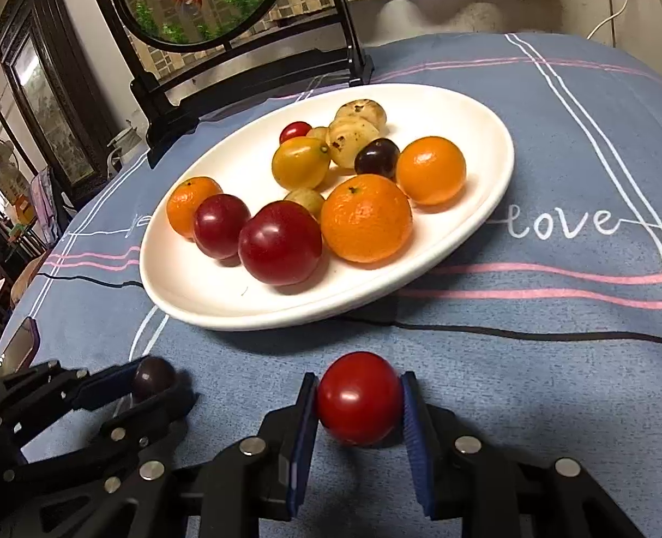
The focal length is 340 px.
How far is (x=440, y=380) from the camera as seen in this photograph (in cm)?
11.9

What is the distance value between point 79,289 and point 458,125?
1.267ft

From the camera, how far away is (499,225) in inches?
6.31

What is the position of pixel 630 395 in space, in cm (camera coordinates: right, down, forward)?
(11.3, 4.6, 8.2)

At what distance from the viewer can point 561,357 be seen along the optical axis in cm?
10.6

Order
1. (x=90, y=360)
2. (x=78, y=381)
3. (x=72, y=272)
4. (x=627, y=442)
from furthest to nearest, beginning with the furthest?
(x=72, y=272), (x=90, y=360), (x=78, y=381), (x=627, y=442)

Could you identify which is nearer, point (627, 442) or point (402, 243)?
point (627, 442)

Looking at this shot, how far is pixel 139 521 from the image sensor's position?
0.146ft

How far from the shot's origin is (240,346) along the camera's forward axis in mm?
167

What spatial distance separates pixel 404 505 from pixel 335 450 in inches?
1.39

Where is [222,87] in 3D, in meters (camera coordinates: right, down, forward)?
(-0.168, -0.277, 0.437)

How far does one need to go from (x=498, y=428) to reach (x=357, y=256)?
96 millimetres

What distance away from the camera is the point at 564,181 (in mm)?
161

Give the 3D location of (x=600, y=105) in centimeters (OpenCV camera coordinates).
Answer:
(23.3, -15.5, 19.9)

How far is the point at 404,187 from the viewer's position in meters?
0.171

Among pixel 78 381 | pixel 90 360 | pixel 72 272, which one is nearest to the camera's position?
pixel 78 381

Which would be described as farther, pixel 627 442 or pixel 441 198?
pixel 441 198

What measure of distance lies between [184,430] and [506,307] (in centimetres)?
16.6

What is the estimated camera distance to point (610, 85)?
0.706ft

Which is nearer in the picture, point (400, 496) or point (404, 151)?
point (400, 496)

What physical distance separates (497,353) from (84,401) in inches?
7.92

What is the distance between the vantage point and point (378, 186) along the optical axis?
149 millimetres

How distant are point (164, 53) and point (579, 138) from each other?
126.6cm
